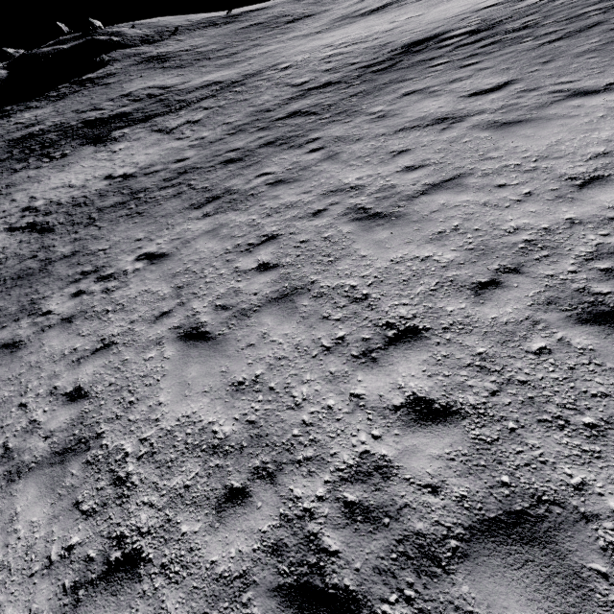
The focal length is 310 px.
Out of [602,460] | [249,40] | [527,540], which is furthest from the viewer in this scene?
[249,40]

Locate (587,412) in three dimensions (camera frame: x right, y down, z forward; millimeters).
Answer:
(2624, 982, 2871)

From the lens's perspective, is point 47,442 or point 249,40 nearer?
point 47,442

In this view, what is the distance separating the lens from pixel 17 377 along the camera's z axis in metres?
6.50

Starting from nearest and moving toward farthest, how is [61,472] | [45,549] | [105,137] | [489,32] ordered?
[45,549] < [61,472] < [489,32] < [105,137]

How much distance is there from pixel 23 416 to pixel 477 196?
916cm

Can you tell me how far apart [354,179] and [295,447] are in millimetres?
6450

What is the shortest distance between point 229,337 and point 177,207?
720cm

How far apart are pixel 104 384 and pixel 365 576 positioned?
16.6 ft

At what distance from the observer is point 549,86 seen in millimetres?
7672

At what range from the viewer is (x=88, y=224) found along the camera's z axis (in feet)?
39.5

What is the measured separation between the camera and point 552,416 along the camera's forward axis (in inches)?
116

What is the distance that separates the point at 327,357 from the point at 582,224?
4097mm

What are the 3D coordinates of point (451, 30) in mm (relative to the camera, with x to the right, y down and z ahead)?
(7088, -13587, 15070)

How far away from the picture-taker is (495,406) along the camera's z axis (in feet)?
10.4

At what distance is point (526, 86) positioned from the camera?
8.09m

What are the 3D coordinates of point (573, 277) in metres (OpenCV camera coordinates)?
(3.35, -0.37, 3.86)

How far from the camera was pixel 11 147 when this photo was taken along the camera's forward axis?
84.2 feet

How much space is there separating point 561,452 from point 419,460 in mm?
1213

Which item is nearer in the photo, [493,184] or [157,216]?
[493,184]

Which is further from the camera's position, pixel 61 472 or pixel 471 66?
pixel 471 66

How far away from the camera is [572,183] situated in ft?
16.5

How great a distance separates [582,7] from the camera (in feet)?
36.2
